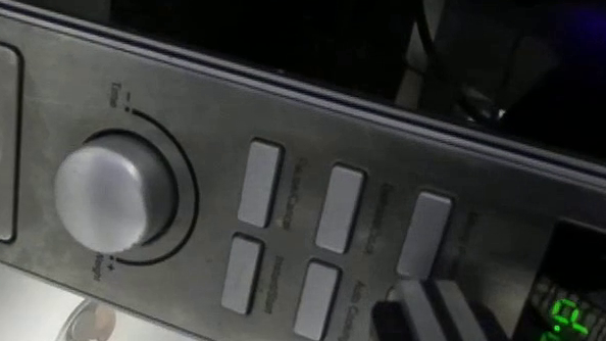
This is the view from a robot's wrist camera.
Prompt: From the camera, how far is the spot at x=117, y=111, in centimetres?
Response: About 20.8 centimetres.

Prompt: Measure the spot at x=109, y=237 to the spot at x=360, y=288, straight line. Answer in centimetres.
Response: The distance is about 7.1 centimetres.

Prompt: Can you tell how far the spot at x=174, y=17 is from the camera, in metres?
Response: About 0.198 metres from the camera.

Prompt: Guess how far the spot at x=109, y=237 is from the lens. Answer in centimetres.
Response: The spot at x=109, y=237 sits about 20.6 centimetres away.

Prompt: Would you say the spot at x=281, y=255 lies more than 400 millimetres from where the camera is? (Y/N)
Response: N

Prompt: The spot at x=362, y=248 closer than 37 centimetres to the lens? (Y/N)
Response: Y

